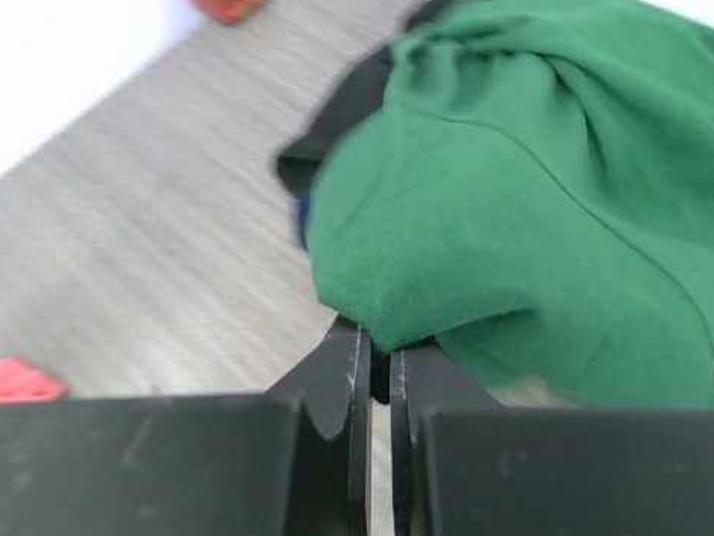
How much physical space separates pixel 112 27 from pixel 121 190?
150 millimetres

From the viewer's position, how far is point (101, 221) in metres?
0.459

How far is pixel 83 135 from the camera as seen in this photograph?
1.633 feet

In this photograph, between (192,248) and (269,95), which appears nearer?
(192,248)

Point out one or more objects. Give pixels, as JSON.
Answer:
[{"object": "green t-shirt", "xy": [590, 183]}]

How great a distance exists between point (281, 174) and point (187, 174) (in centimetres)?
8.1

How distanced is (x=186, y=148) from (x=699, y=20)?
38.2 cm

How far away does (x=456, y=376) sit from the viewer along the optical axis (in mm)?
94

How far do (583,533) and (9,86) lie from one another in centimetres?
54.6

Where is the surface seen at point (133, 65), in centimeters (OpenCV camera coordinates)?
(-19.7, -17.9, 52.7)

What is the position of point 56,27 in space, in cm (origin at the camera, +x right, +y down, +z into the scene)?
(-23.6, -18.9, 47.0)

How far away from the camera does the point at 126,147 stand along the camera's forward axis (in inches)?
19.17

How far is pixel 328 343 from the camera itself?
11.1 cm

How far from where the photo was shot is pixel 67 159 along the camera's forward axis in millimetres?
488

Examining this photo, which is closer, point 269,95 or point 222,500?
point 222,500

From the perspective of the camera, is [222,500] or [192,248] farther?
[192,248]

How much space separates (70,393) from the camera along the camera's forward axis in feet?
1.322

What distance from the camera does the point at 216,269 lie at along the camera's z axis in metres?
0.429
